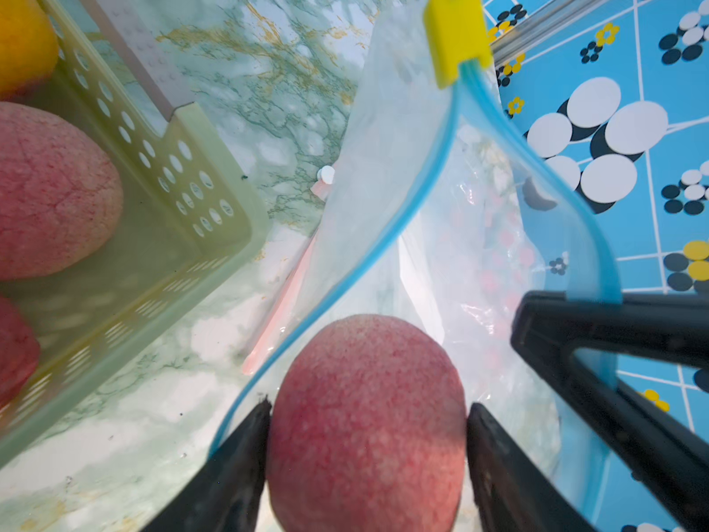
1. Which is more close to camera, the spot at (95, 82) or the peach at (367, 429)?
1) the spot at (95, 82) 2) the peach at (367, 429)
2
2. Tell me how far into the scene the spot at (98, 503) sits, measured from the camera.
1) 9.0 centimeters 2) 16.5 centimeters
2
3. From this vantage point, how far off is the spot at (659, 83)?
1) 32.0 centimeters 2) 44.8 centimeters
2
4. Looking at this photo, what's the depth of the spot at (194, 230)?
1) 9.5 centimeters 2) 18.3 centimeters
2
